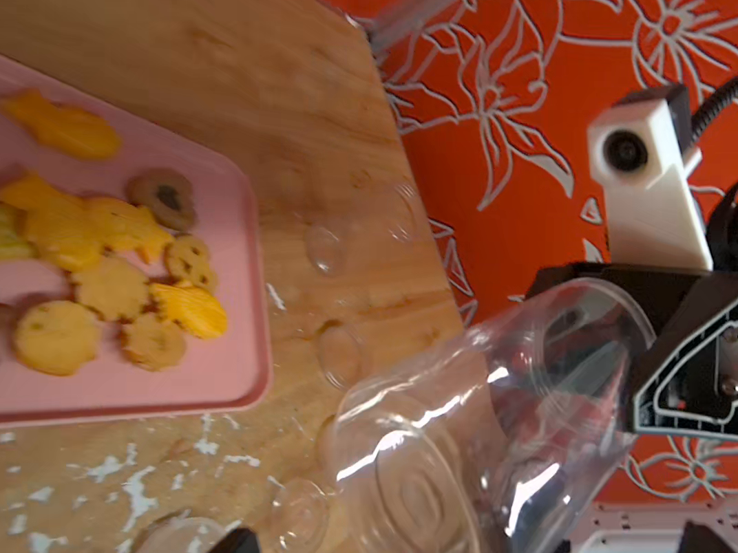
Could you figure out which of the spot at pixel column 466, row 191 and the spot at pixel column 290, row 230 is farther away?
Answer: My answer is the spot at pixel column 466, row 191.
